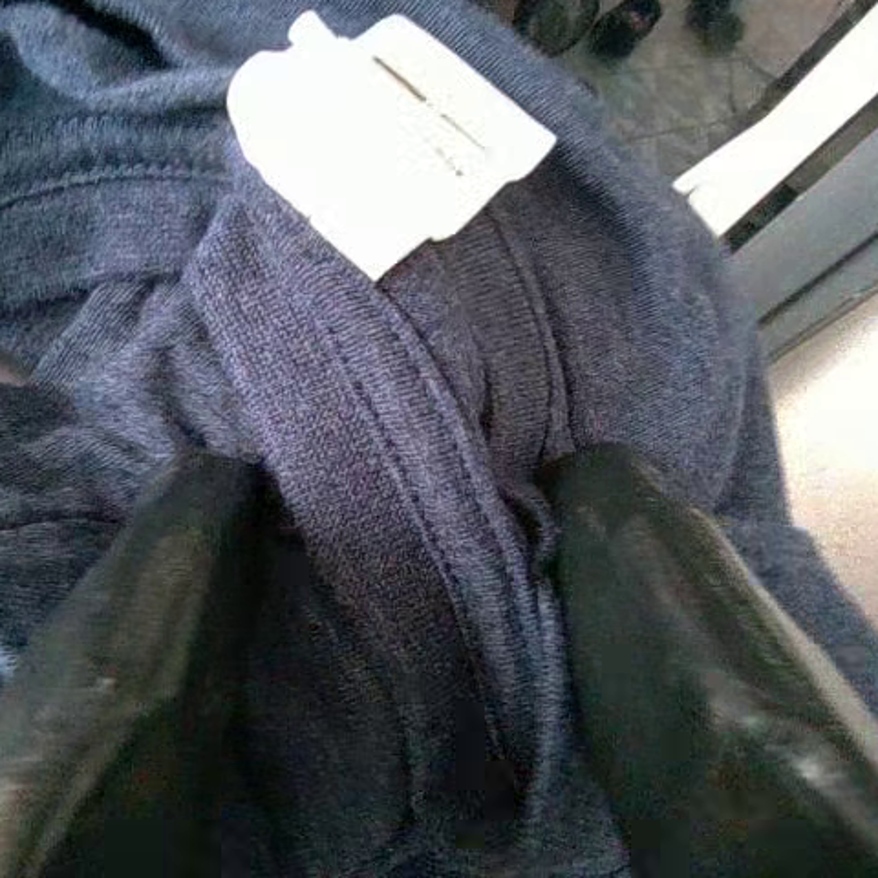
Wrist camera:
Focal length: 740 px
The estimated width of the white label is 1.2 inches.
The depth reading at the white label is 3.5 inches.
